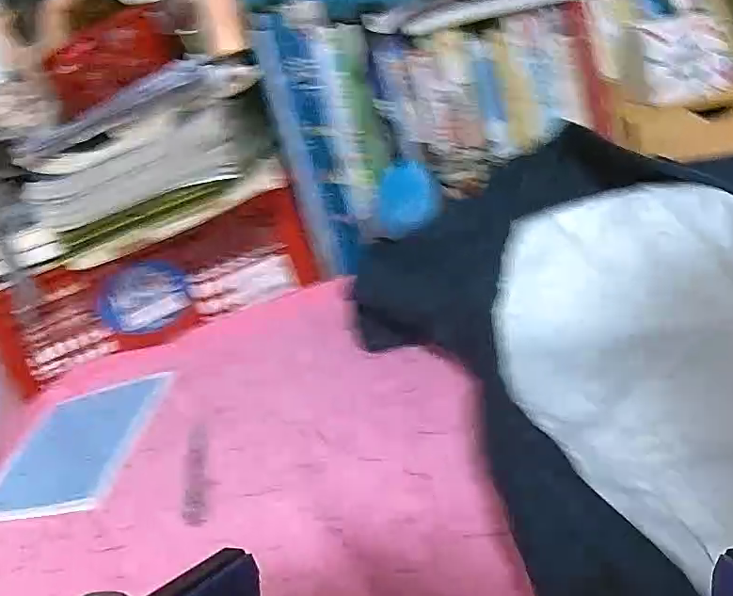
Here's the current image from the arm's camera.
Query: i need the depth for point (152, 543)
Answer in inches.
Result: 17.1 inches.
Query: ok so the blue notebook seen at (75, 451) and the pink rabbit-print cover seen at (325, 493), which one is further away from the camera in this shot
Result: The blue notebook.
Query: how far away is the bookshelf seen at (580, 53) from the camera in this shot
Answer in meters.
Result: 0.720 meters.
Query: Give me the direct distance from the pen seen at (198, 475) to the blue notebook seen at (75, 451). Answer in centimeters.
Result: 16.8 centimeters.
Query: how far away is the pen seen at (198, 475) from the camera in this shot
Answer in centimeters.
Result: 48.9 centimeters.
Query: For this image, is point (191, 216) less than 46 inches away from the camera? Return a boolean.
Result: True
